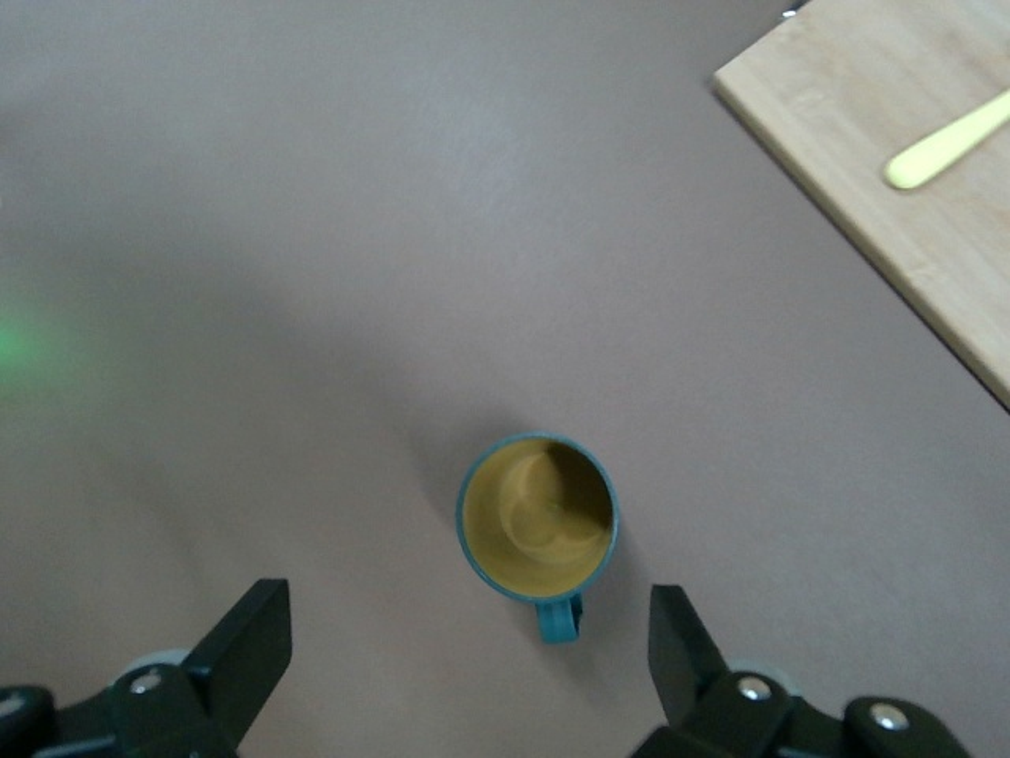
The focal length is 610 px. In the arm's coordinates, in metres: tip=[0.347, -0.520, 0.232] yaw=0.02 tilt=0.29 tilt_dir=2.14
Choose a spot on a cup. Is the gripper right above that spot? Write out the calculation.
Cup: pixel (537, 521)
Going straight down, the gripper lands at: (552, 540)
Error right in the image ~ -0.009 m
Error up in the image ~ 0.011 m
Image right, in the arm's axes = (cos(yaw), sin(yaw)) = (cos(0.02), sin(0.02)) = (1.000, 0.020)
Image up, in the arm's axes = (-sin(yaw), cos(yaw)) = (-0.020, 1.000)
Move = error right * image right + error up * image up = -0.009 * (1.000, 0.020) + 0.011 * (-0.020, 1.000) = (-0.009, 0.011) m
New position = tip + move = (0.347, -0.520) + (-0.009, 0.011) = (0.338, -0.509) m
Length of the move = sqrt((-0.009)**2 + 0.011**2) = 0.014 m
Lined up (within 0.02 m)? 0.014 < 0.02, so yes
